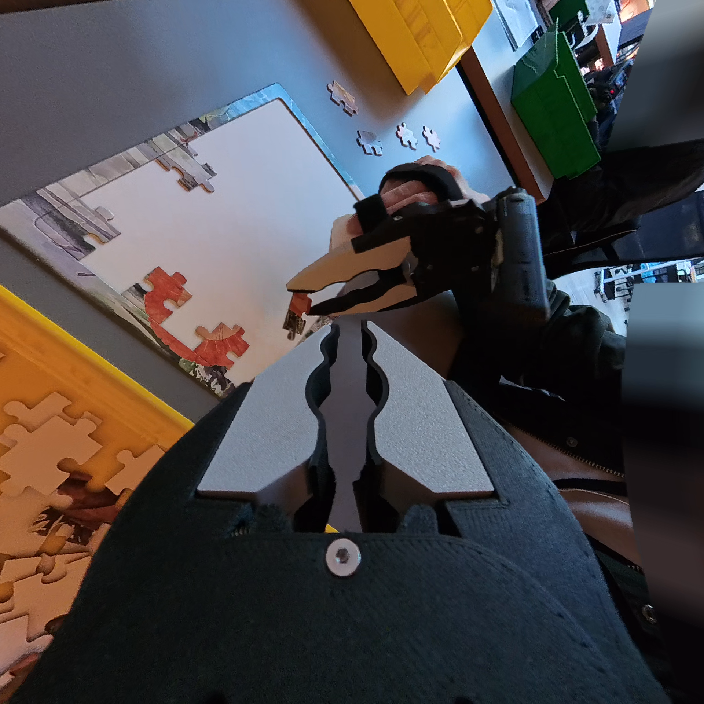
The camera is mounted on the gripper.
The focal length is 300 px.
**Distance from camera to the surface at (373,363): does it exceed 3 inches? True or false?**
true

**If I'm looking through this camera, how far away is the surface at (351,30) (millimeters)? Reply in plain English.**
The surface at (351,30) is at a depth of 422 millimeters.

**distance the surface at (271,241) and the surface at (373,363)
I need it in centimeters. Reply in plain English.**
The distance of the surface at (271,241) from the surface at (373,363) is about 23.6 centimeters.

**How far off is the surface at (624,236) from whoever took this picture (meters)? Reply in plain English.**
From the lens, the surface at (624,236) is about 1.085 meters away.

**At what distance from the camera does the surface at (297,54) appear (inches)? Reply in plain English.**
The surface at (297,54) sits 13.8 inches from the camera.

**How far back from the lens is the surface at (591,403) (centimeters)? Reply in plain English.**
The distance between the lens and the surface at (591,403) is 40.4 centimeters.

